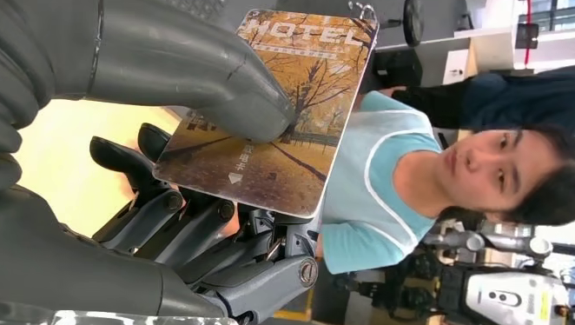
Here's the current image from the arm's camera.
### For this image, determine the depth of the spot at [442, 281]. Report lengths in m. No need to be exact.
1.8 meters

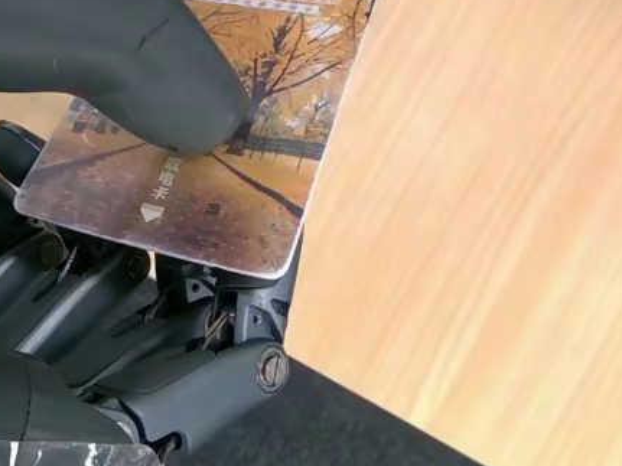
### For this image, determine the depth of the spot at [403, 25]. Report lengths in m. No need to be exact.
0.3 meters

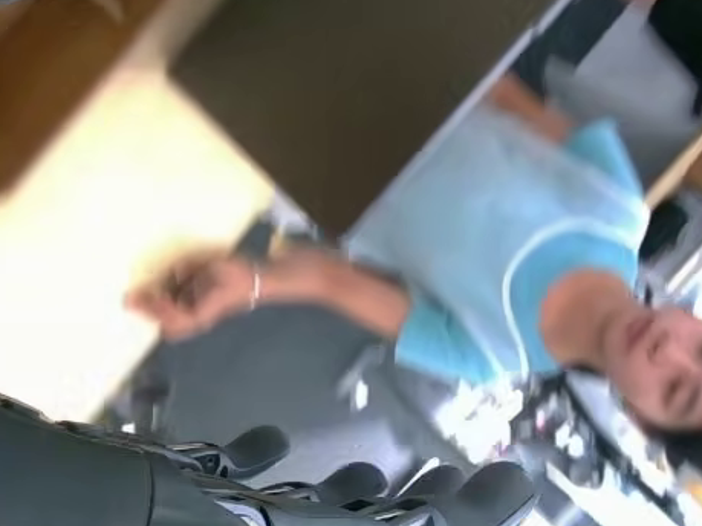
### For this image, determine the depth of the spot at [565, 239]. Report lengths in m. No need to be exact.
0.9 meters

